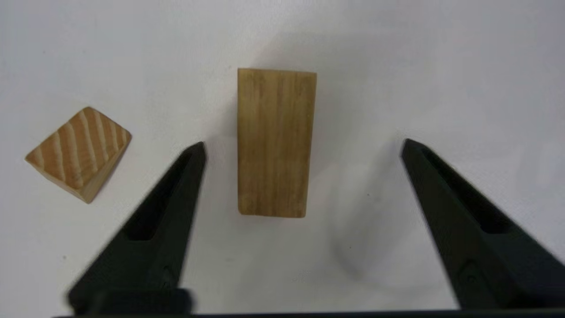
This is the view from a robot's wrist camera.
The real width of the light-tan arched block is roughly 29 mm.
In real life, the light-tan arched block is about 60 mm long.
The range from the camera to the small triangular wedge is 127 mm.
